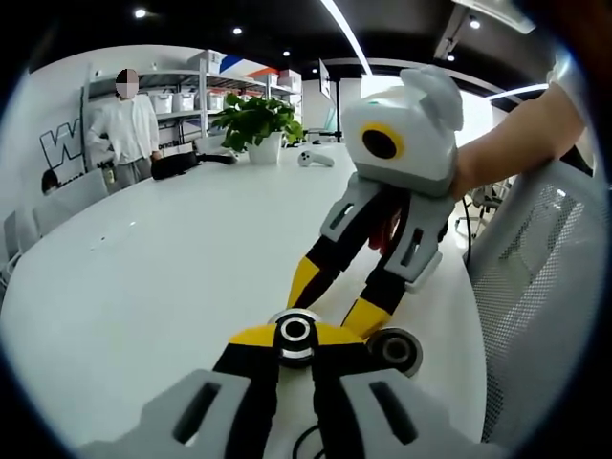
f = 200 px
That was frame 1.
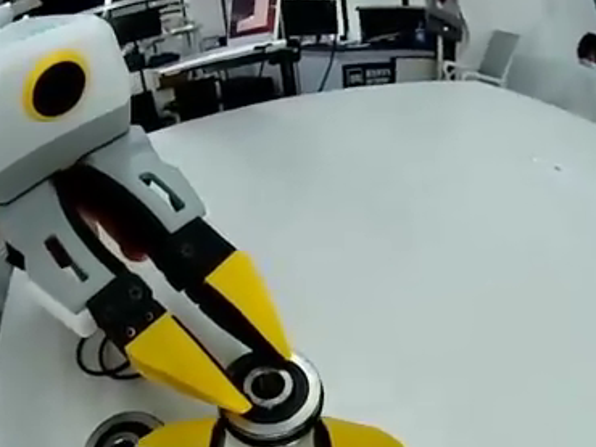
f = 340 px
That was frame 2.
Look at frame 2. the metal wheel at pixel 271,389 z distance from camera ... 11.9 cm
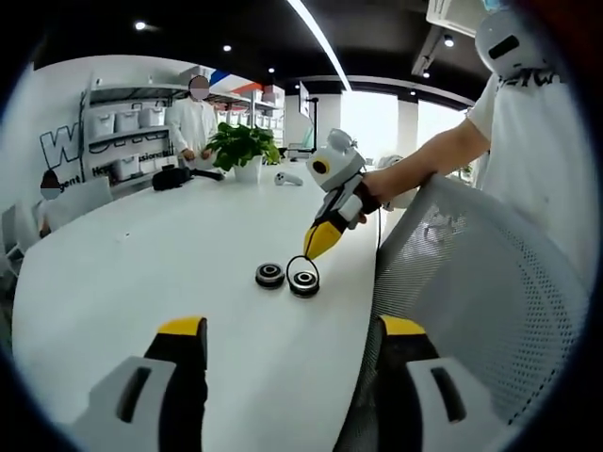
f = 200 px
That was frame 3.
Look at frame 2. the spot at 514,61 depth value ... 152.1 cm
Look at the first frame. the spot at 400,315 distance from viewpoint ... 14.9 cm
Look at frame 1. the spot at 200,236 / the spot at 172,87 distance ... 297.2 cm
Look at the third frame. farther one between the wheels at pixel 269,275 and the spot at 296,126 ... the spot at 296,126
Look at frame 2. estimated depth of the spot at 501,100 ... 67.3 cm
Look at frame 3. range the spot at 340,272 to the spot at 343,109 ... 577.1 cm
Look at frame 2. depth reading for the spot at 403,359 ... 15.0 cm
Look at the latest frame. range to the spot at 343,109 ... 478.9 cm
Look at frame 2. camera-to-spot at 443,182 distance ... 30.2 cm
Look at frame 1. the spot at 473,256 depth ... 19.8 cm
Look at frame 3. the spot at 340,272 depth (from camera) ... 32.0 cm
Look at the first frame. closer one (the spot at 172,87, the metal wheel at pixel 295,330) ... the metal wheel at pixel 295,330
